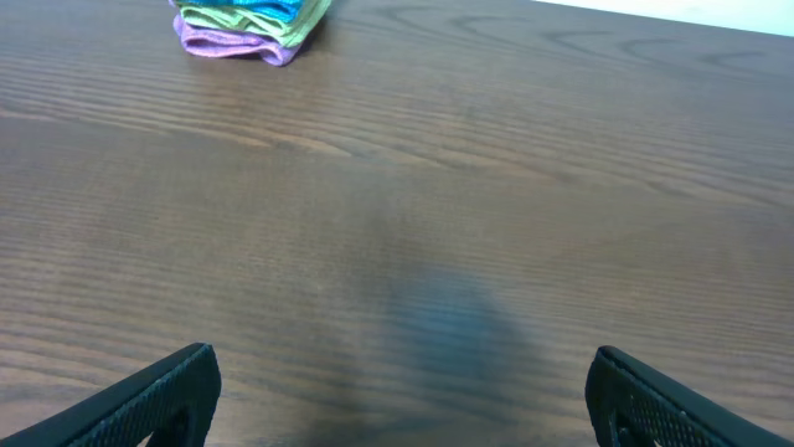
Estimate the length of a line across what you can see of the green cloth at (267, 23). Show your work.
True size ≈ 11.0 cm
Edge pixels: (190, 24), (317, 23)
Apparent size = √((317 − 190)² + (24 − 23)²) = 127 px
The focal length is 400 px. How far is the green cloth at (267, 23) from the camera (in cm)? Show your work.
Distance from the camera = focal length × true size / apparent size = 400 × 11.0 / 127 = 34.6 cm
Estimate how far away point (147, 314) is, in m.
0.21
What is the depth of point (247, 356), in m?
0.20
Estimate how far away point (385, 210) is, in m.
0.28
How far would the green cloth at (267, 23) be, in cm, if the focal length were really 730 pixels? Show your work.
Distance from the camera = focal length × true size / apparent size = 730 × 11.0 / 127 = 63.2 cm
